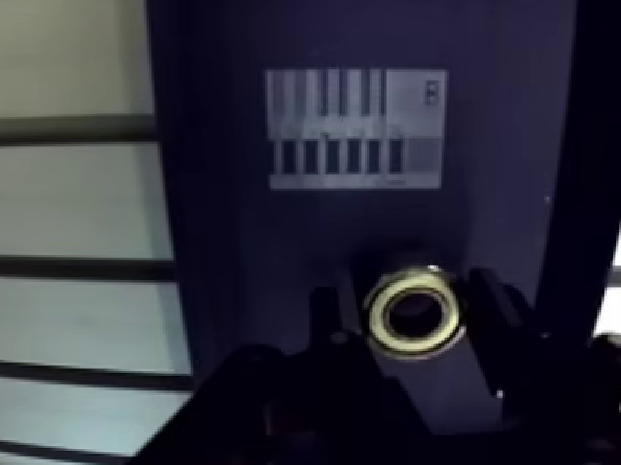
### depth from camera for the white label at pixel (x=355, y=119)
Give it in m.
0.165 m

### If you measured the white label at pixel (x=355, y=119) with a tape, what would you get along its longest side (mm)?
50 mm

